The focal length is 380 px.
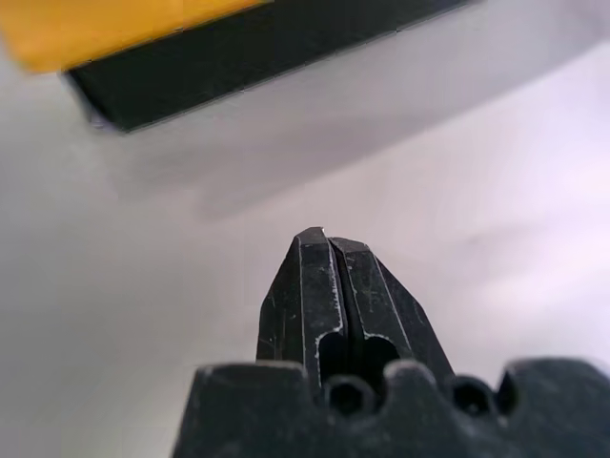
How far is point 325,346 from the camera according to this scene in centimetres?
6.1

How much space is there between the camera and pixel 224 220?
0.130 m

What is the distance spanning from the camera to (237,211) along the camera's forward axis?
0.132 meters

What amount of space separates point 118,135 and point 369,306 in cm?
11.9

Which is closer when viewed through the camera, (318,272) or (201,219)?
(318,272)

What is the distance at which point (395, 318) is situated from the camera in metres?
0.066

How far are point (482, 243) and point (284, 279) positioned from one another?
8.9 centimetres

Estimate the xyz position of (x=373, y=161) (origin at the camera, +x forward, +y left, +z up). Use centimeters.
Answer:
(14.6, -2.8, 2.6)

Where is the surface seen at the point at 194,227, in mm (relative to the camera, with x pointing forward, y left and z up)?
(128, 36, 0)

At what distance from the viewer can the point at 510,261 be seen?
132 mm

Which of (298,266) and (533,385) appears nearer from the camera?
(533,385)

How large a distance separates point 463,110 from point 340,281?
0.396ft

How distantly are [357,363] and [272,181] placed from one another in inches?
3.42

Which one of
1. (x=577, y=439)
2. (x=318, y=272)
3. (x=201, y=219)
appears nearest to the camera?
(x=577, y=439)

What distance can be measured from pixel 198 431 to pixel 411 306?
0.042m

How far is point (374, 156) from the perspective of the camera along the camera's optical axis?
5.80 inches

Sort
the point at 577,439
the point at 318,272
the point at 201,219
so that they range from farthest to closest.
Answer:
the point at 201,219 → the point at 318,272 → the point at 577,439

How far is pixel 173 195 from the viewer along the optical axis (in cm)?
13.3

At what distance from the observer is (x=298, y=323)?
6.3cm

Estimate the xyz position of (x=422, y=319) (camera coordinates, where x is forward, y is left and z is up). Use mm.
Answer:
(67, -22, -16)

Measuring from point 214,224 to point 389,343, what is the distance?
0.083m

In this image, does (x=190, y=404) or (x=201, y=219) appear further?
(x=201, y=219)

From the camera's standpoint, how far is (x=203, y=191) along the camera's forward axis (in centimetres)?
13.4
